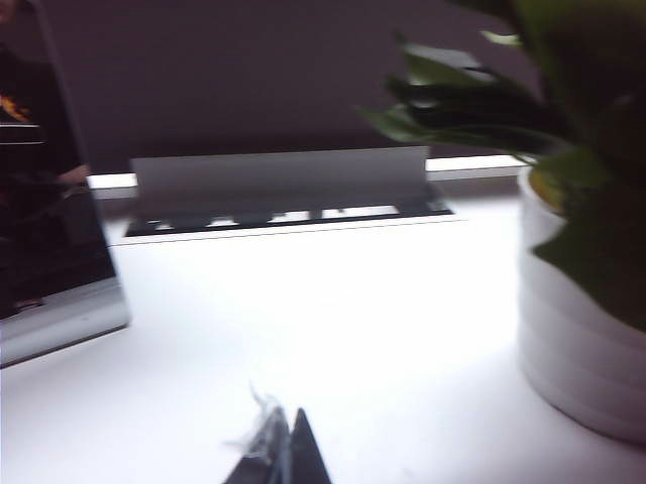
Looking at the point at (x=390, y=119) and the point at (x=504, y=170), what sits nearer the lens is the point at (x=390, y=119).
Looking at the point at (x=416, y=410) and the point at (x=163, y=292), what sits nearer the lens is the point at (x=416, y=410).
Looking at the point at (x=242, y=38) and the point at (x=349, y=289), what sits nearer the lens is the point at (x=349, y=289).
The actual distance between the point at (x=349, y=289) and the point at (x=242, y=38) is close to 12.5 inches.
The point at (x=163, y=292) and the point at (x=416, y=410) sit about 9.6 inches from each other.
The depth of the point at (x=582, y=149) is 5.7 inches.
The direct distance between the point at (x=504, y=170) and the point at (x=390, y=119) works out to 21.2 inches.
